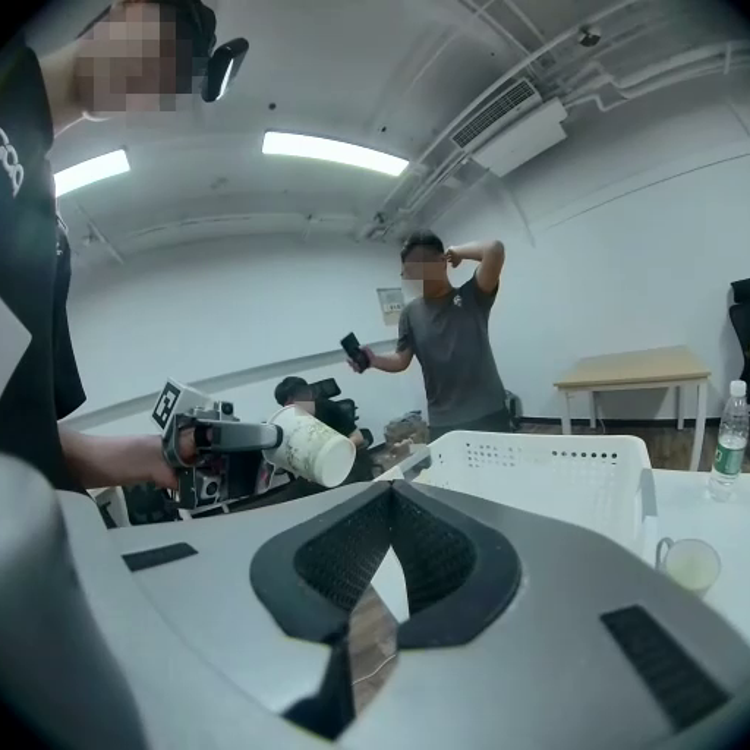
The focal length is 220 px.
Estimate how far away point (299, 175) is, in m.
1.811
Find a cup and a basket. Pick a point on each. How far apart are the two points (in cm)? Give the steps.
Cup: at (312, 451), depth ≈ 18.9 cm
Basket: at (583, 481), depth ≈ 27.5 cm
Gap across the image ≈ 40.2 cm
Depth gap = 27.5 − 18.9 = 8.6 cm
Distance = √(gap across the image² + depth gap²) = √(40.2² + 8.6²) = 41.1 cm
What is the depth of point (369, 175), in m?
2.091
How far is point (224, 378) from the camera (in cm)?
216.3
